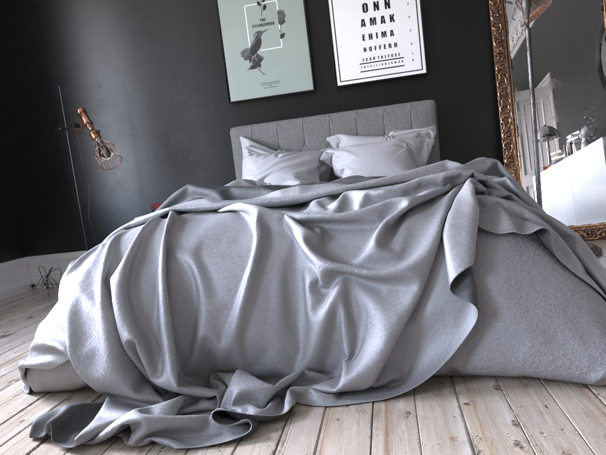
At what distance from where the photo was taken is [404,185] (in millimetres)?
2136

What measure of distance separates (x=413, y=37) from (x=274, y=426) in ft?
12.2

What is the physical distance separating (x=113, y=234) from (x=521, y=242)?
6.03 feet

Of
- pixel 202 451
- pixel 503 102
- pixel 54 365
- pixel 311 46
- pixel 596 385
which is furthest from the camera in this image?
pixel 311 46

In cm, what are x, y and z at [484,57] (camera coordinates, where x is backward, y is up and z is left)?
(-440, 152, -152)

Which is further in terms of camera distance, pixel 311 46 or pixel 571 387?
pixel 311 46

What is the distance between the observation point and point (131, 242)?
7.47ft

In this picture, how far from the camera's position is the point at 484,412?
64.0 inches

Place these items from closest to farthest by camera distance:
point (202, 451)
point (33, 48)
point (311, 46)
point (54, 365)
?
point (202, 451) < point (54, 365) < point (311, 46) < point (33, 48)

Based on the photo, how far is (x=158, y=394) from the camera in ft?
6.57

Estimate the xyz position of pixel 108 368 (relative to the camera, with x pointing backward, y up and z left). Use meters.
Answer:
(-1.90, -0.47, 0.71)

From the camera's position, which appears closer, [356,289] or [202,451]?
[202,451]

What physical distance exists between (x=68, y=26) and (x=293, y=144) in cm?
243

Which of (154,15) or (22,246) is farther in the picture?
(22,246)

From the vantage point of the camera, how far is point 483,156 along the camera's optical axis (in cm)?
450

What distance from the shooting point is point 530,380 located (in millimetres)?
1805

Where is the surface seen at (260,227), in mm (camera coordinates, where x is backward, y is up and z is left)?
(-2108, 43, 170)

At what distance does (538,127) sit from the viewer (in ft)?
14.1

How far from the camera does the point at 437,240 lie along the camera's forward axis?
74.8 inches

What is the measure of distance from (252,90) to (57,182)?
2154 mm

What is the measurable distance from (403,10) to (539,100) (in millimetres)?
1340

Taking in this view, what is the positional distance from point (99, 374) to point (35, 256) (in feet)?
12.8

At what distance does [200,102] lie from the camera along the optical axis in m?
4.82
